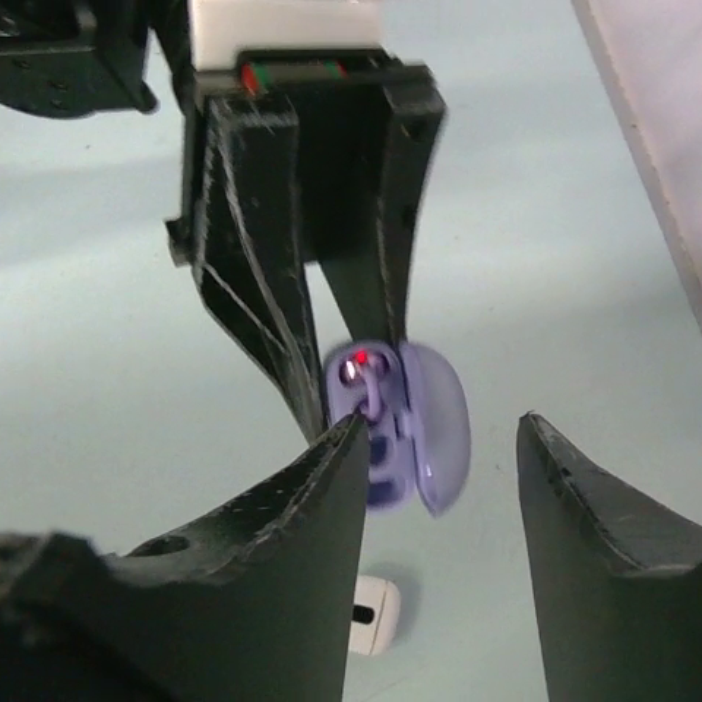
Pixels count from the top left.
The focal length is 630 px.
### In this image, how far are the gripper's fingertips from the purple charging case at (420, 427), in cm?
6.5

